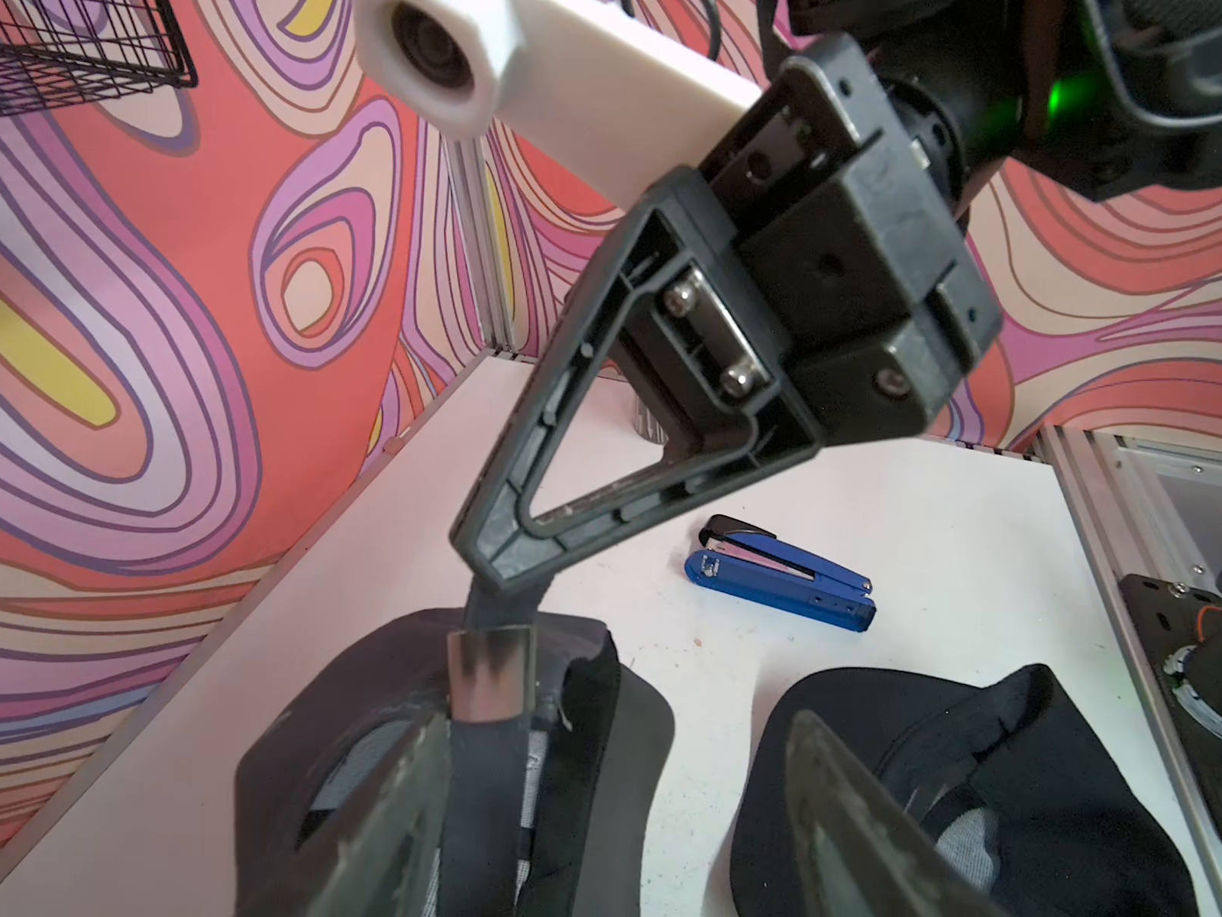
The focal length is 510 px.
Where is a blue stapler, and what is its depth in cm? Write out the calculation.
Location: (748, 565)
Edge pixels: (773, 606), (793, 546)
Apparent size = sqrt((793 - 773)**2 + (606 - 546)**2) = 63 px
Actual size ~ 5.2 cm
Depth = focal length * actual size / apparent size = 510 * 5.2 / 63 = 42.1 cm
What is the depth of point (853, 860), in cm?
6.4
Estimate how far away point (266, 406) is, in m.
0.484
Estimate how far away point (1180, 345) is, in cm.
51.6
